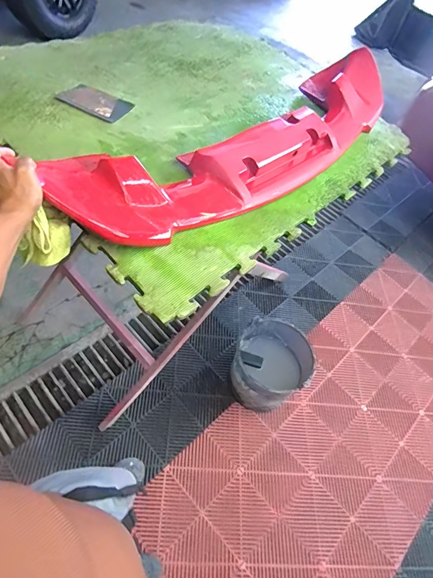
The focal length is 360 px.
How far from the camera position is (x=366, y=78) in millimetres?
1055

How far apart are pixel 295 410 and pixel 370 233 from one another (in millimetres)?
1230

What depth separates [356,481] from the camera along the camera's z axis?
1.374 meters

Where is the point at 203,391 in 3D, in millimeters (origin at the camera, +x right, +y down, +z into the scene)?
(-55, 419, 1484)

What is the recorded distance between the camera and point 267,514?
4.166ft

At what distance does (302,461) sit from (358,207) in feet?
5.278

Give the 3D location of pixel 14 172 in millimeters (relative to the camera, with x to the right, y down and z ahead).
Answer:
(-287, -166, 513)

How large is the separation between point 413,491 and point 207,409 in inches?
33.34

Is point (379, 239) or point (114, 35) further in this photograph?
point (379, 239)

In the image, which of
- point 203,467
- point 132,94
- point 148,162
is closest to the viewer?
point 148,162

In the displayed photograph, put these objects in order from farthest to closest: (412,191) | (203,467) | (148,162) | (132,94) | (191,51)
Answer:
1. (412,191)
2. (203,467)
3. (191,51)
4. (132,94)
5. (148,162)

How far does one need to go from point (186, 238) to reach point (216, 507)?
1.033 meters

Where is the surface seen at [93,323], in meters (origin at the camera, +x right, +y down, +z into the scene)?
(-0.533, 0.148, 1.557)

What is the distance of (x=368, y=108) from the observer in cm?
102.9

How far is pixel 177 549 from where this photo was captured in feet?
3.863

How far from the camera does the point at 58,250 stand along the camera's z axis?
0.596 meters

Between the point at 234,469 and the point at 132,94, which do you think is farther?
the point at 234,469

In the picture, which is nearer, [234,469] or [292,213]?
[292,213]

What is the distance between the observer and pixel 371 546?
126.8 centimetres

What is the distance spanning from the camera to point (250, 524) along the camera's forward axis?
1.245 metres

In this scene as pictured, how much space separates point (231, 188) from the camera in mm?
756

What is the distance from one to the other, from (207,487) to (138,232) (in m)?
1.048

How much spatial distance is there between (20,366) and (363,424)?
1413mm
